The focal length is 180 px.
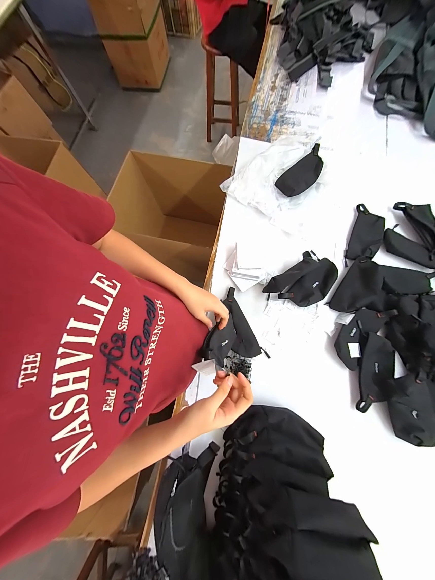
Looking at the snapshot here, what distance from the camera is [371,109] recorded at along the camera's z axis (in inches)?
33.88

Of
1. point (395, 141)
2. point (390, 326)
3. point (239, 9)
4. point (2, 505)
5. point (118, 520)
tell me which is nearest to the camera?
point (2, 505)

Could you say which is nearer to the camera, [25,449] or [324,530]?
[25,449]

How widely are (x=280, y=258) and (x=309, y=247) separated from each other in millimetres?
117

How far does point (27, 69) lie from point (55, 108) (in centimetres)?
26.6

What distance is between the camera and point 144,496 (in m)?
0.993

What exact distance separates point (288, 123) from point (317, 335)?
935 millimetres

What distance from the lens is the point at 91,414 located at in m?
0.183

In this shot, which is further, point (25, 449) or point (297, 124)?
point (297, 124)

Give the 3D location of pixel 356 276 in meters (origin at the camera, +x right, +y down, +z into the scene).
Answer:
(0.450, -0.042, 0.593)

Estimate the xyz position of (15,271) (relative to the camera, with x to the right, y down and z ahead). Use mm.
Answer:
(-162, -15, 146)

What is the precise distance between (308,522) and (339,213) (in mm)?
823

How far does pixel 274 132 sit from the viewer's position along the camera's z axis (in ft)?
2.664

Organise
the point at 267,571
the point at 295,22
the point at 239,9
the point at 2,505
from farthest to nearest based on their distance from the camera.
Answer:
the point at 239,9, the point at 295,22, the point at 267,571, the point at 2,505

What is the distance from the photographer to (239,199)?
0.706 meters

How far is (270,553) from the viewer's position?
0.285 m

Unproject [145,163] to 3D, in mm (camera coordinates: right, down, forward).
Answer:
(-412, -726, 1049)

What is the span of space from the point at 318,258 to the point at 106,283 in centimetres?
65.3

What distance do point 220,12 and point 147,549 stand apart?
8.090 feet

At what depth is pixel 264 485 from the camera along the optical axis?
0.363 metres

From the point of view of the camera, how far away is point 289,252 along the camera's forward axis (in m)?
0.641

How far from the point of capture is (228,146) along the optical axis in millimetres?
1169

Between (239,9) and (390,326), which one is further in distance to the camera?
(239,9)
